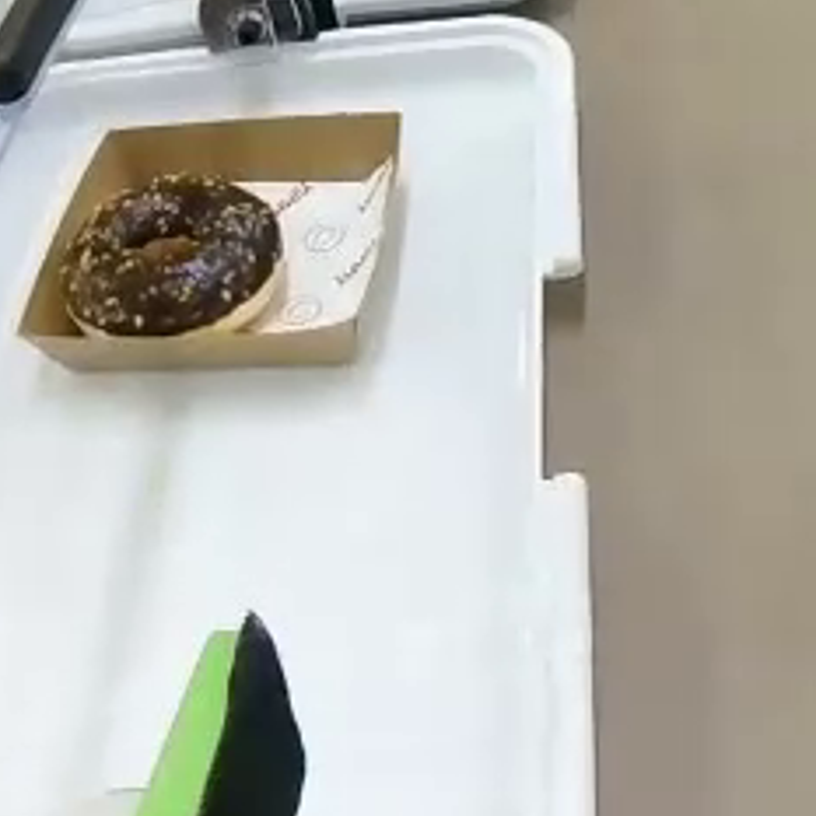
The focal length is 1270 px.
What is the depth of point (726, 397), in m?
0.463
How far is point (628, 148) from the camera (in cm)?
57.3
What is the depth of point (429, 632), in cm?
39.3
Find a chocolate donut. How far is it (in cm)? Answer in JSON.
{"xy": [176, 257], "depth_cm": 50.2}
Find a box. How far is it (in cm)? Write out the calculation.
Pixel: (330, 229)
Edge pixels: (48, 246), (388, 237)
Size in the image = √((388 - 48)² + (246 - 237)²) = 340 px
Actual size ≈ 14.7 cm
Distance from the camera = focal length × actual size / size in the image = 1270 × 14.7 / 340 = 54.9 cm
